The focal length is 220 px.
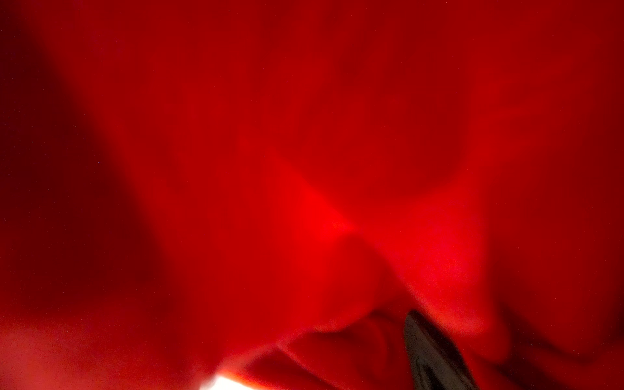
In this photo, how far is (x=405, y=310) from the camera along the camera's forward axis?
0.313 ft

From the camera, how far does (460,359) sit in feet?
0.230

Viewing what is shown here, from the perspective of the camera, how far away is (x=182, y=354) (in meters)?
0.074

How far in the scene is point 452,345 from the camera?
0.078 metres

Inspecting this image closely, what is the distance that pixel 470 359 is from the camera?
7.9cm

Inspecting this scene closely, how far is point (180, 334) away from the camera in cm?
10.4

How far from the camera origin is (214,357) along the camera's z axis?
0.104 meters

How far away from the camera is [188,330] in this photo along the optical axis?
0.345ft
